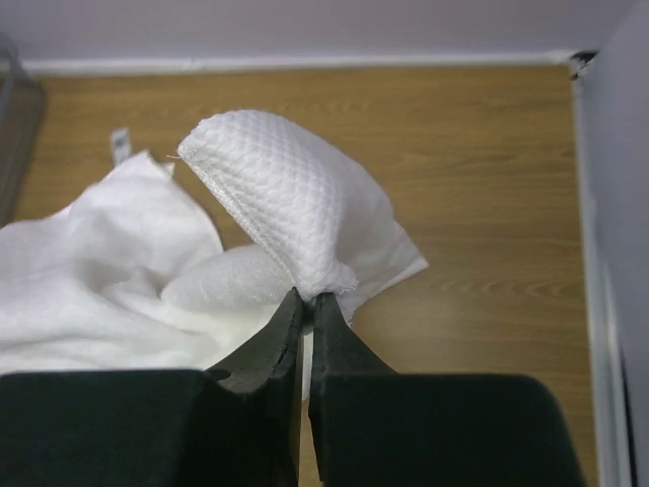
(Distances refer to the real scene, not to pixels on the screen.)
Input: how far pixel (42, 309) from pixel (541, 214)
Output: It comes to 22.2 inches.
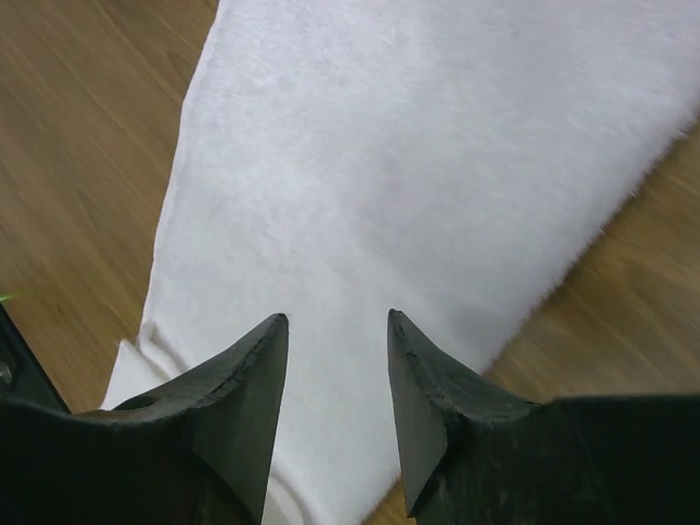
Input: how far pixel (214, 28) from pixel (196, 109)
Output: It comes to 1.8 inches.
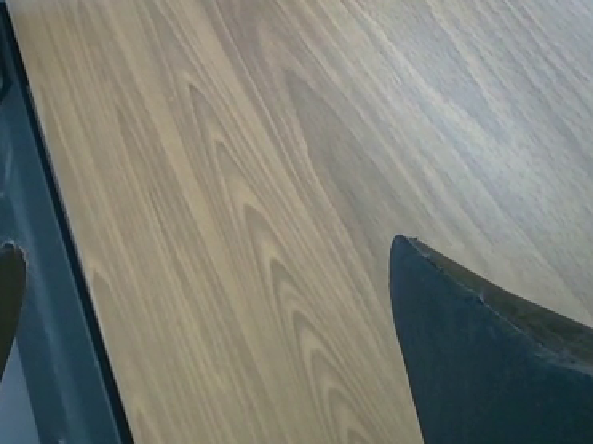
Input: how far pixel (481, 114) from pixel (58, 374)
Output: It comes to 15.9 inches.
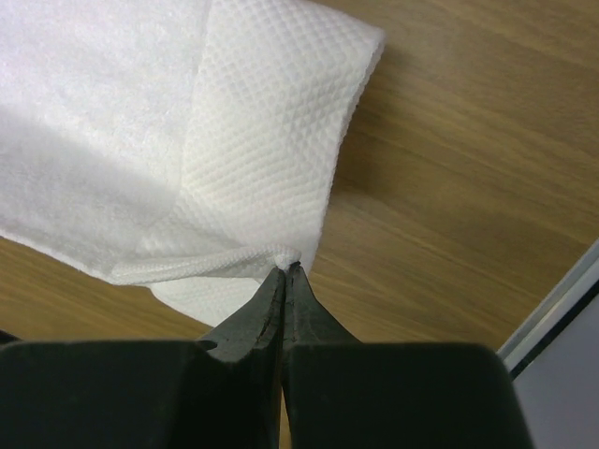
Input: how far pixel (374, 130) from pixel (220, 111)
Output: It comes to 3.3 inches.
